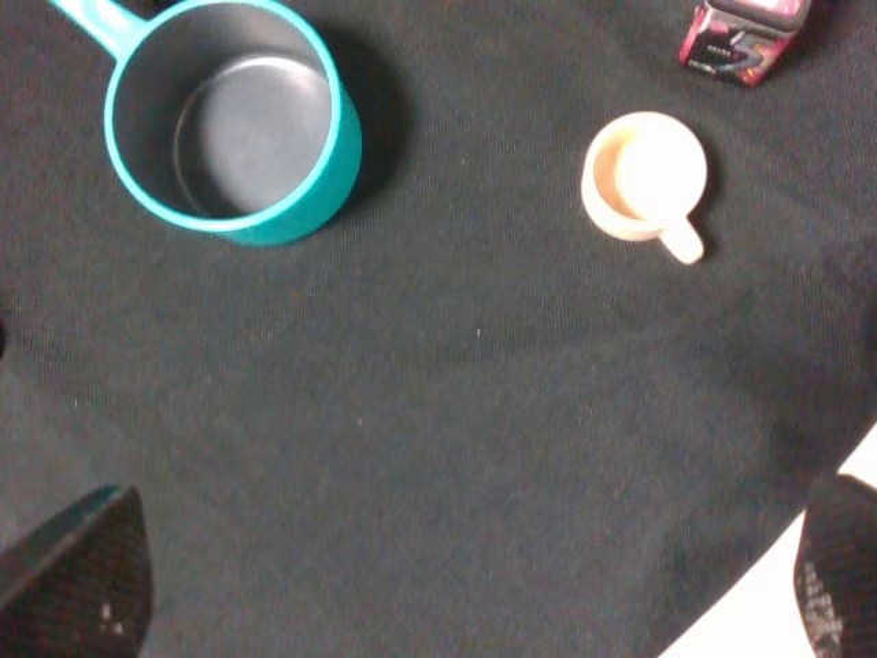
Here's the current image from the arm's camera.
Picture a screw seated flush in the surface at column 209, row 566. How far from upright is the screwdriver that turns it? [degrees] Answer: 0
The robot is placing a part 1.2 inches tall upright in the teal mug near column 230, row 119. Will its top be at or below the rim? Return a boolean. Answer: true
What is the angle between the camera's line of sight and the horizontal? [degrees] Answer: 83
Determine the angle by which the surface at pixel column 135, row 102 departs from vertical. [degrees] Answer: 10
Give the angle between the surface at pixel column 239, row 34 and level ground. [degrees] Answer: 85
